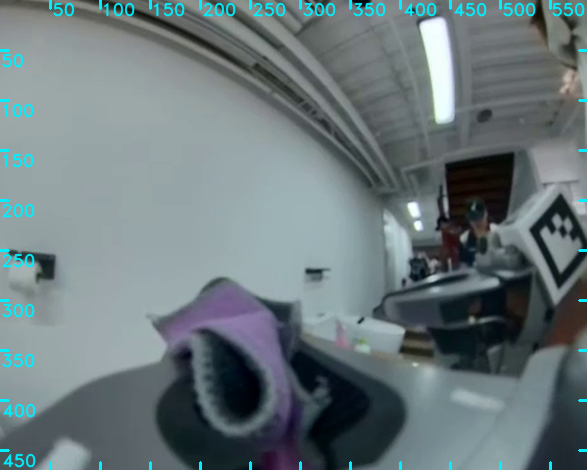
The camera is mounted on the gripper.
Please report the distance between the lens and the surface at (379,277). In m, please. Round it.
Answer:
3.3 metres
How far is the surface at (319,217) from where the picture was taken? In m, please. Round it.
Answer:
1.8 metres
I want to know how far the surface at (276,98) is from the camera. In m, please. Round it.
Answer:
1.6 metres
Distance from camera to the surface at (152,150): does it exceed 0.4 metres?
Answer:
yes
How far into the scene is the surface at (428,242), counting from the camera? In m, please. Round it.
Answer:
4.8 metres
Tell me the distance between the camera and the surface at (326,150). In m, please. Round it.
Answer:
2.2 metres
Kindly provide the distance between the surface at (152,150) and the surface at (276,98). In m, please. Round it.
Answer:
1.3 metres
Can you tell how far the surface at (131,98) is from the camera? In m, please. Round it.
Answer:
0.7 metres
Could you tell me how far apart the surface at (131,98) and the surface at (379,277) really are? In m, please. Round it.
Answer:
3.9 metres
